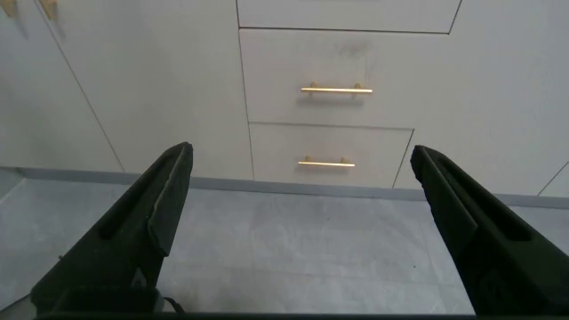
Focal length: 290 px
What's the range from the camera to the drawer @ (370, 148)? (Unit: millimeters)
709
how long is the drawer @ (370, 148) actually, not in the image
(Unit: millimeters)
381
